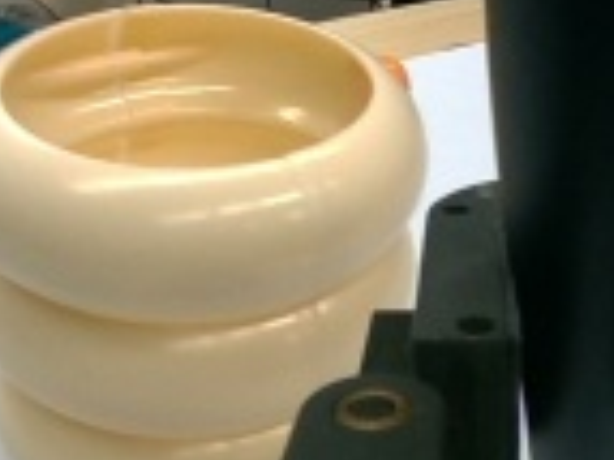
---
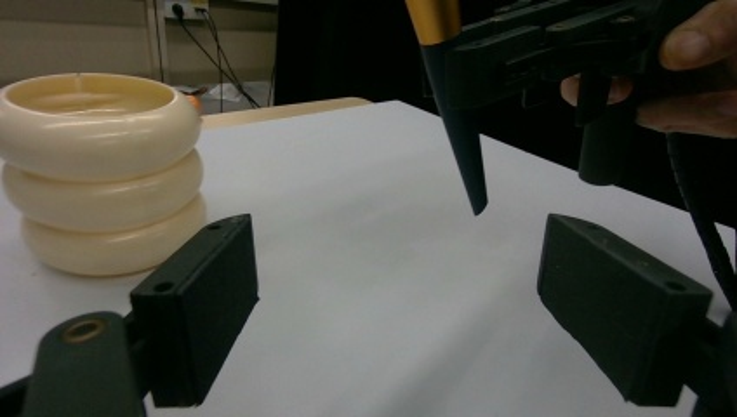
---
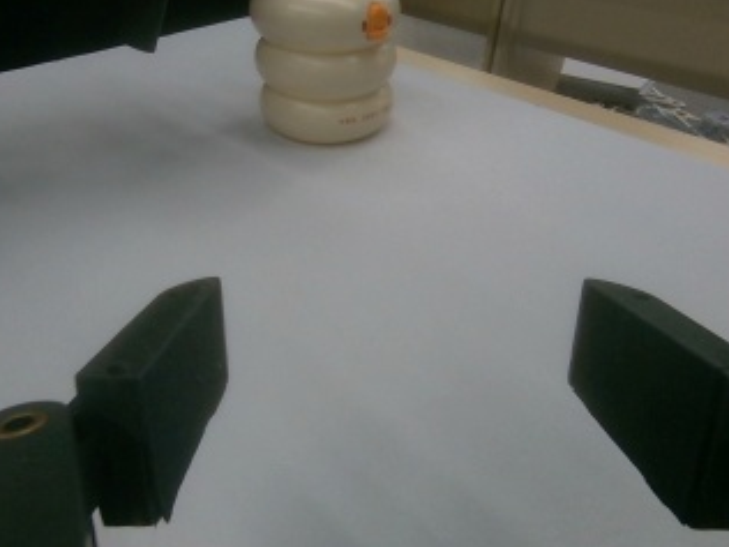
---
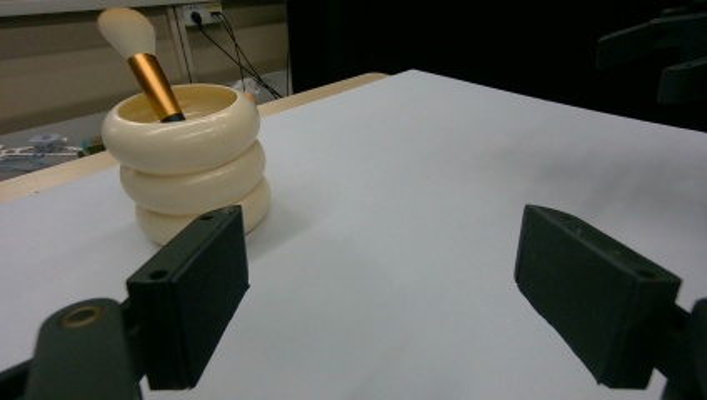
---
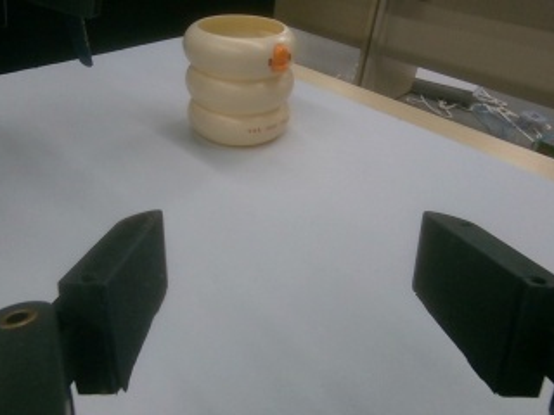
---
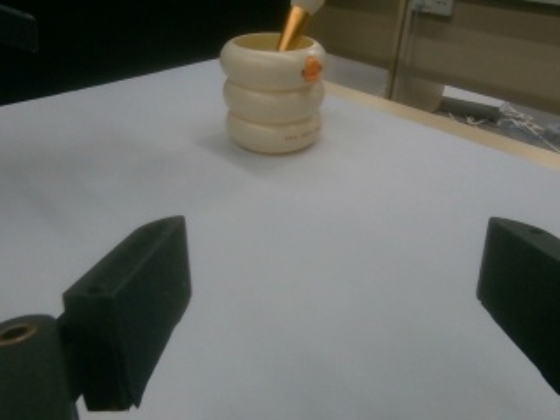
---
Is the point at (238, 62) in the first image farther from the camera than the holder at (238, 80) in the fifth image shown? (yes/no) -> no
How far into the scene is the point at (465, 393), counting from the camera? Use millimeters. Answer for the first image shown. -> 75
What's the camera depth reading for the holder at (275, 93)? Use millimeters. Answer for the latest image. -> 351
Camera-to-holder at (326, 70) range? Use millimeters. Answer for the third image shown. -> 331
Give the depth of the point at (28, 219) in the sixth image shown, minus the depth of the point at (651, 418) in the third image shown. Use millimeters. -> 220
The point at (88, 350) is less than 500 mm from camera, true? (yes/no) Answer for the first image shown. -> yes
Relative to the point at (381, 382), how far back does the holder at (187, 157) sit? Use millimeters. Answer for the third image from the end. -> 35
